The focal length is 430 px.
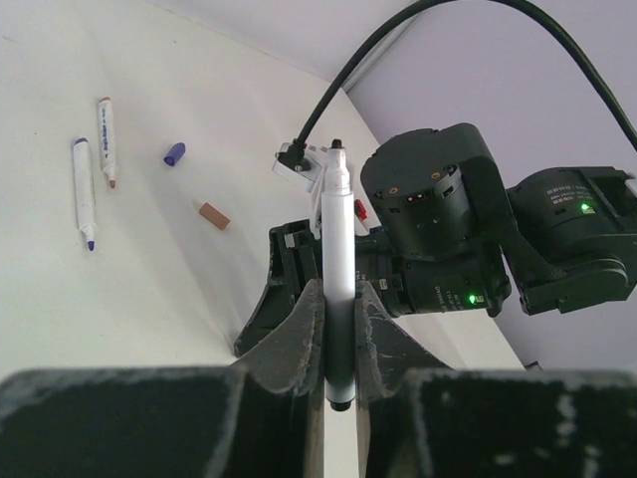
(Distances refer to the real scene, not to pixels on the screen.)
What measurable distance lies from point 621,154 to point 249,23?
668 mm

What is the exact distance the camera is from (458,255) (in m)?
0.243

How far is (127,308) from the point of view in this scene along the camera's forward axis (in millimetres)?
321

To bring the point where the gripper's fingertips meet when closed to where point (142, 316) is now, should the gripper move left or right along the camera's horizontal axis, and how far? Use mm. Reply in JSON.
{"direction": "left", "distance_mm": 138}

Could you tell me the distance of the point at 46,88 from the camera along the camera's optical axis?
0.395 meters

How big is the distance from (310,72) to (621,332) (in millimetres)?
762

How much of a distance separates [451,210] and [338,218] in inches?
4.57

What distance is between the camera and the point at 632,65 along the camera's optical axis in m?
0.668

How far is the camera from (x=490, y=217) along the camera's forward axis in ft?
0.737

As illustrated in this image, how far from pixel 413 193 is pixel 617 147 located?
0.677m

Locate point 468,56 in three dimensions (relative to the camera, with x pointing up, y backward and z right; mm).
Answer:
(366, -835, 301)

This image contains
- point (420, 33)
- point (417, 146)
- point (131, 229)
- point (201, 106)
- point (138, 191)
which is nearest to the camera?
point (417, 146)

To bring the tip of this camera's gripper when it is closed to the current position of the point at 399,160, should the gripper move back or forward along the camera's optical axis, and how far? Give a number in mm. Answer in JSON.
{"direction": "forward", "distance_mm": 77}

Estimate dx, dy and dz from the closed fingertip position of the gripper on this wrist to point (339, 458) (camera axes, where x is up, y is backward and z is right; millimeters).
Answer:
(-27, 62, -4)

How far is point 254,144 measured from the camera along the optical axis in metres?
0.570

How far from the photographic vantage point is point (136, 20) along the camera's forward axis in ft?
1.843

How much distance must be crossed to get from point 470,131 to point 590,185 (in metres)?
0.095

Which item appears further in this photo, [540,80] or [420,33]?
[420,33]

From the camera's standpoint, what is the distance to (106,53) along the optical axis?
0.482m

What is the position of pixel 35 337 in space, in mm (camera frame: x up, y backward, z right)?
(-60, -272, -173)

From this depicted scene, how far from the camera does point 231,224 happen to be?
1.475 ft

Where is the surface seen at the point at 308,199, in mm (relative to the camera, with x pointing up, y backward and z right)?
(53, -577, -13)

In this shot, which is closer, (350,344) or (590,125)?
(350,344)

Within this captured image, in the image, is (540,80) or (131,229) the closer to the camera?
(131,229)

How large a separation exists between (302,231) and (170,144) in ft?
0.787

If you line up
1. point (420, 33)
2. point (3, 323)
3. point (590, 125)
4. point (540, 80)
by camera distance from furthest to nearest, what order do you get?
point (420, 33) > point (540, 80) > point (590, 125) > point (3, 323)

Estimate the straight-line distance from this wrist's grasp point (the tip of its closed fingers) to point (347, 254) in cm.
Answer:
3.3
